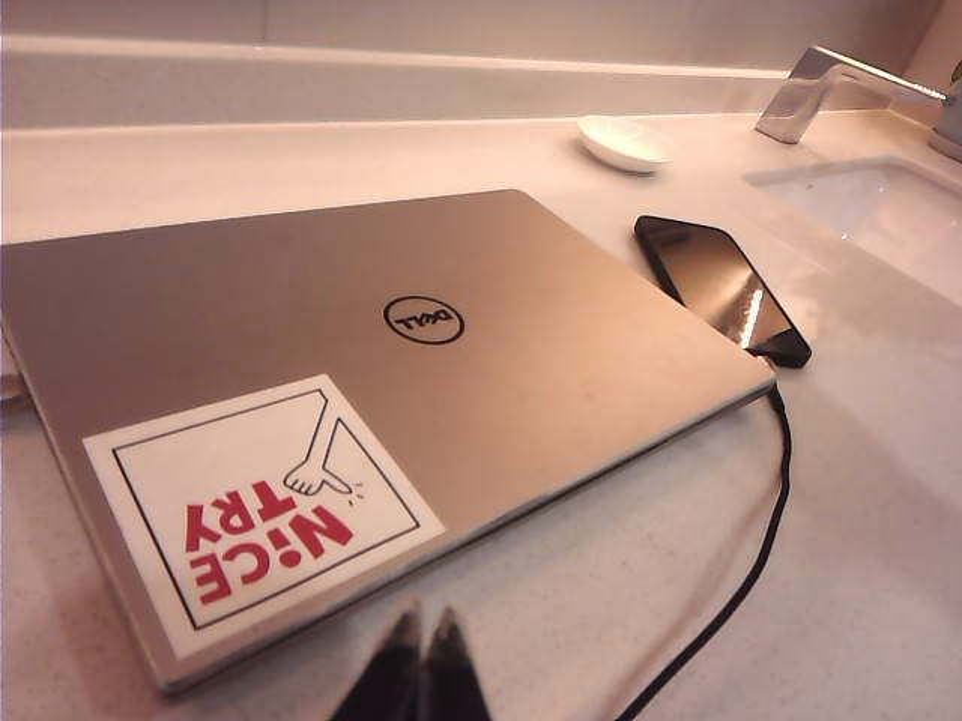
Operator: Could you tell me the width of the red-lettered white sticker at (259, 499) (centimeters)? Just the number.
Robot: 8.9
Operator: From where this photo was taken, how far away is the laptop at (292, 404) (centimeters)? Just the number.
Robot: 26.9
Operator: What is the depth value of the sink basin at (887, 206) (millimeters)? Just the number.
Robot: 769
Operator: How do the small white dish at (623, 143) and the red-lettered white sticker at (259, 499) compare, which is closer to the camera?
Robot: red-lettered white sticker
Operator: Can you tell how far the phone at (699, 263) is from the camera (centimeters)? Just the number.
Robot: 49.4
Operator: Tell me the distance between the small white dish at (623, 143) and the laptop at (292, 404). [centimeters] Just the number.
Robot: 51.8
